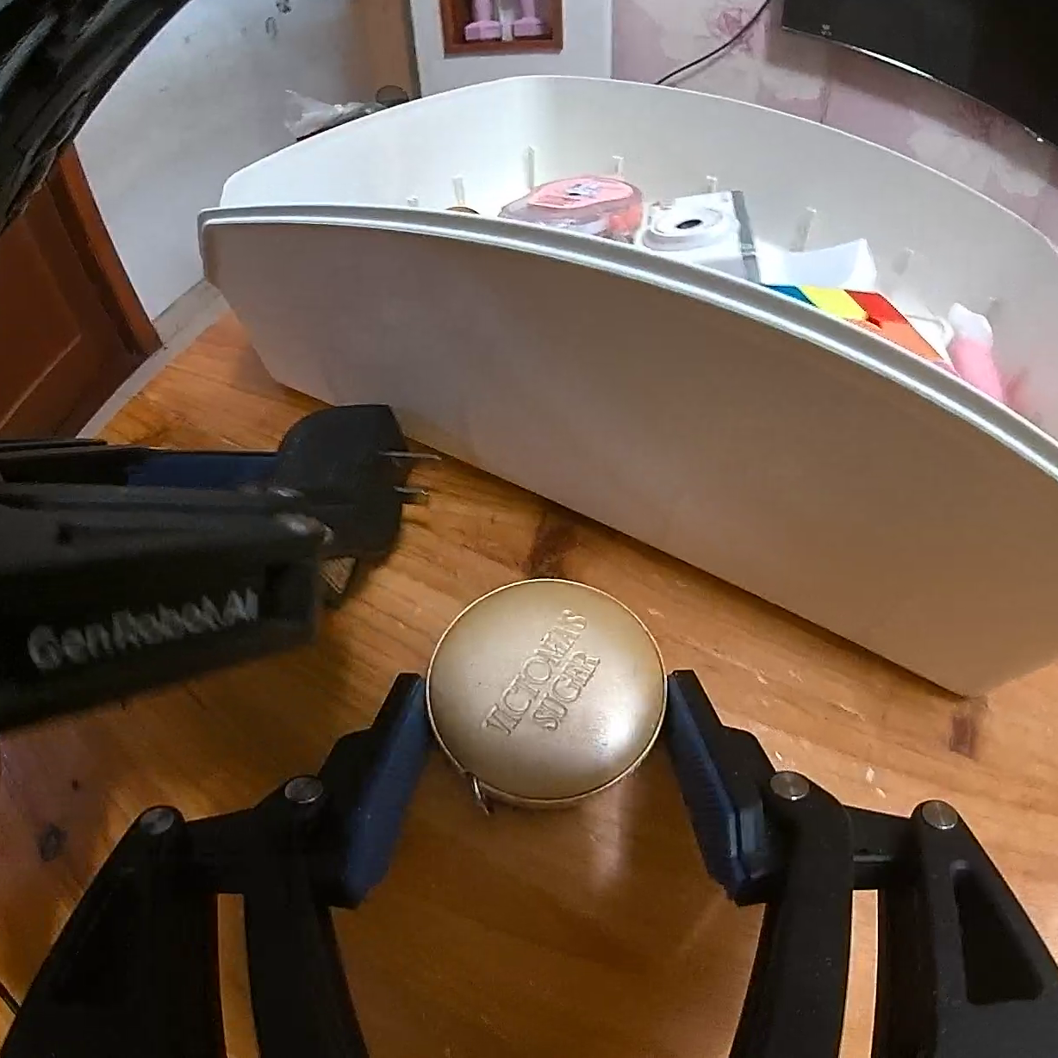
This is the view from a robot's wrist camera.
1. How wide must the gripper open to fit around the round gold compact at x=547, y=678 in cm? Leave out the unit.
5.2
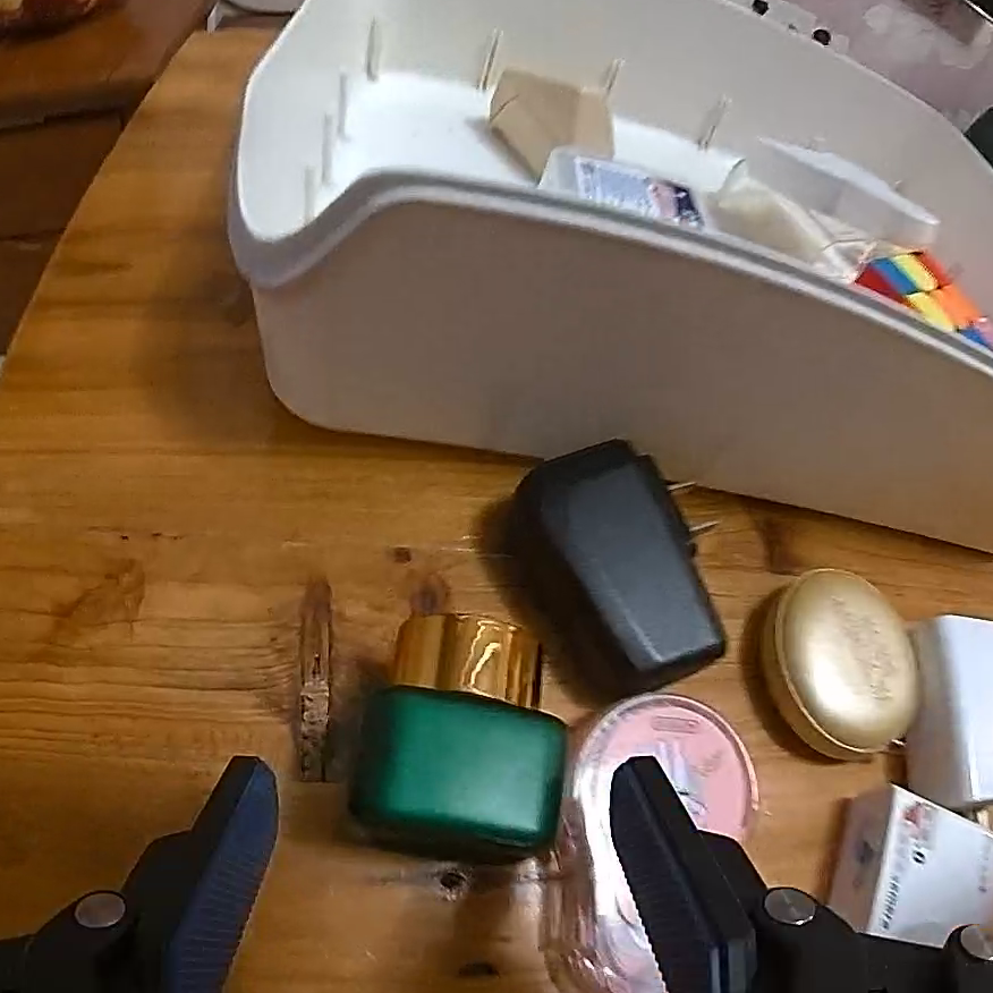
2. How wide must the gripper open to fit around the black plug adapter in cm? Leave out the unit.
3.9
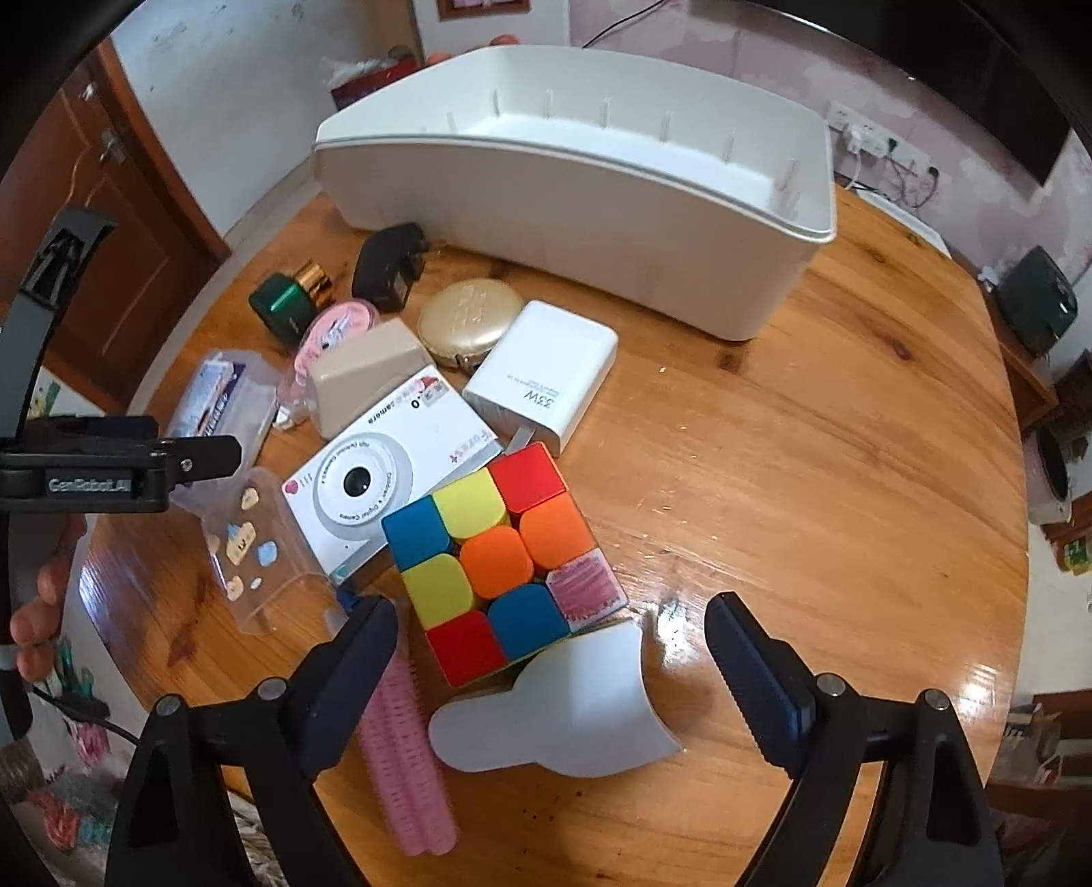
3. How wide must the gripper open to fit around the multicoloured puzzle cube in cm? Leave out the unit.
5.2
